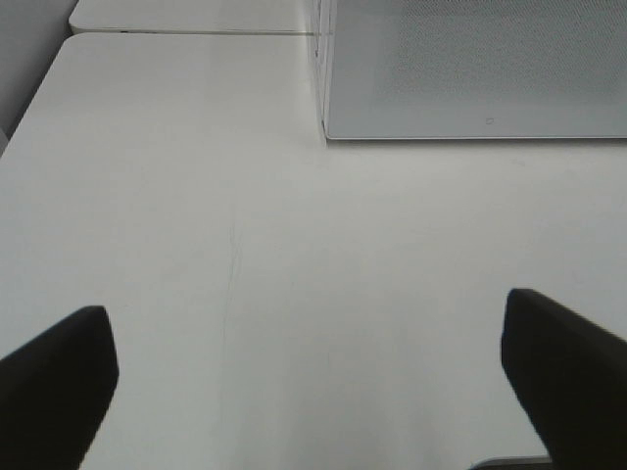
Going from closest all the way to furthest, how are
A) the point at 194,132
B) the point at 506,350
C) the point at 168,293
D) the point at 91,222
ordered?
the point at 506,350 < the point at 168,293 < the point at 91,222 < the point at 194,132

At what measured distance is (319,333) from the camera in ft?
1.268

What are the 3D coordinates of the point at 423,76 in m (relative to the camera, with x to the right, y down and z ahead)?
(0.108, -0.133, 0.470)

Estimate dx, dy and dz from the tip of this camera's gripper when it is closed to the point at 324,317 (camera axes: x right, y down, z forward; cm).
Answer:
(1.1, 5.4, 27.5)

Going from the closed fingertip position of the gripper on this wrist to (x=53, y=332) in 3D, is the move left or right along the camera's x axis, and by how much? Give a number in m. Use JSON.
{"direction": "left", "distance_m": 0.054}

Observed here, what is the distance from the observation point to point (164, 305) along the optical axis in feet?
1.310

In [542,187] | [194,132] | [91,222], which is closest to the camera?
[91,222]

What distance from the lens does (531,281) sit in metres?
0.423

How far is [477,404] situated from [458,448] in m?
0.036

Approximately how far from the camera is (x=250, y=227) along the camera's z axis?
1.496 ft

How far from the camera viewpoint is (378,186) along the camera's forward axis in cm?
49.5

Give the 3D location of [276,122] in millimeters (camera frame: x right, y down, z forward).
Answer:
(-40, -105, 558)

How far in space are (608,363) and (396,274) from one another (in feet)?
1.125

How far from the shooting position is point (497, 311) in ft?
1.324

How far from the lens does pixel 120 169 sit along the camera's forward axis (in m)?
0.502

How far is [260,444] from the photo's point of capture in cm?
33.1

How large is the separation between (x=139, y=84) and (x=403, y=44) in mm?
336

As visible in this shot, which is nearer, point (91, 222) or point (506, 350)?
point (506, 350)

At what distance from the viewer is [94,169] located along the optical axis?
0.502 meters

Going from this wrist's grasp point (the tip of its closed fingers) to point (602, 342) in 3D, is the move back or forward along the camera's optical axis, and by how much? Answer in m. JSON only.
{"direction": "back", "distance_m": 0.029}

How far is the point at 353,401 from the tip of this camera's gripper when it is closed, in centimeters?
25.5

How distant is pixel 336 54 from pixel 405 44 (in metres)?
0.062

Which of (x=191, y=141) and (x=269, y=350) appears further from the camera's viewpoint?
(x=191, y=141)

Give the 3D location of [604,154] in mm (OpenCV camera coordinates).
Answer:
(319, -65, 532)

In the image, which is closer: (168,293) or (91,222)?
(168,293)

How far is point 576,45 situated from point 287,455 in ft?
1.410

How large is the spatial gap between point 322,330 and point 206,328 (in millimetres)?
93
